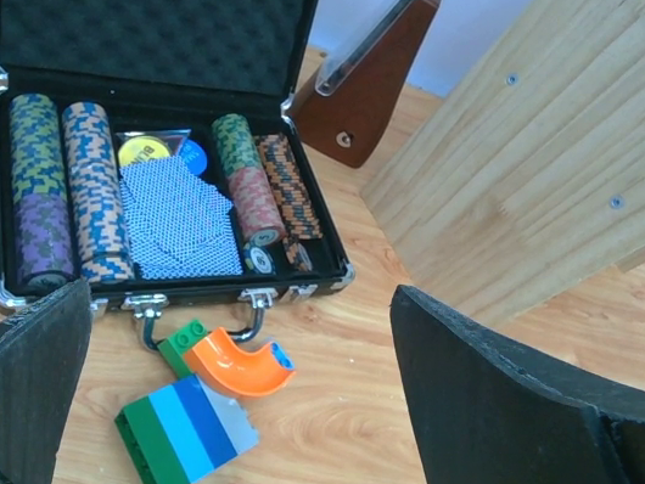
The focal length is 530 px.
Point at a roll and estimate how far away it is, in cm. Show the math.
Position in the image: (44, 251)
Edge pixels: (12, 193), (66, 190)
Size in the image = √((66 - 12)² + (193 - 190)²) = 54 px
Real size ≈ 3.8 cm
Depth = focal length × real size / size in the image = 530 × 3.8 / 54 = 37.3 cm
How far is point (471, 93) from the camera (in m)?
0.472
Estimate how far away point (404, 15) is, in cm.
50.1
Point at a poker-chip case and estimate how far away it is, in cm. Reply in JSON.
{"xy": [151, 28], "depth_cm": 48.2}
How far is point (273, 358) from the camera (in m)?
0.402
